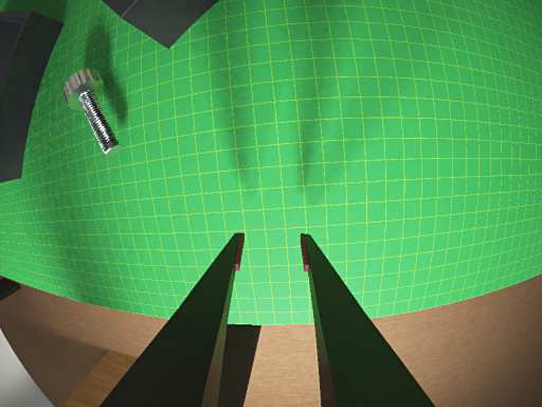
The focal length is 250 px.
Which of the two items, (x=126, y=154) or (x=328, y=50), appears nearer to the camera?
(x=328, y=50)

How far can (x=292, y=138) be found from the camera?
0.108 metres

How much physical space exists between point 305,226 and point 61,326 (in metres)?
2.426

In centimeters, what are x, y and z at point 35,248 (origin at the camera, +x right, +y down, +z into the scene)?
(-20.7, 4.0, 14.6)

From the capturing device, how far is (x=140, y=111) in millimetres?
112

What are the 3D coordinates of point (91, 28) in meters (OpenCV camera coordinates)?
(-0.116, -0.114, 0.102)

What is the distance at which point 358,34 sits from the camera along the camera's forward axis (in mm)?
93

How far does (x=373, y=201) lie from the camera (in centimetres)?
11.0

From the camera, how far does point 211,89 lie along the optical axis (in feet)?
0.349

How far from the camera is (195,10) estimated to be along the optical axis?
9.0cm

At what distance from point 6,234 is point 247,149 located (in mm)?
274

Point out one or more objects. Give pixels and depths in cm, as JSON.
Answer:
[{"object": "bolt", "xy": [85, 94], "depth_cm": 9.7}]

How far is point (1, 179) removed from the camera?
11.1 centimetres

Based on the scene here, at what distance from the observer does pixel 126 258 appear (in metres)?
0.132

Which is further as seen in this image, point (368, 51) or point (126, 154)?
point (126, 154)

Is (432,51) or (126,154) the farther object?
(126,154)

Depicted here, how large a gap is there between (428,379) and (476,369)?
47.4cm

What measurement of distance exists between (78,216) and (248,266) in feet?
0.390
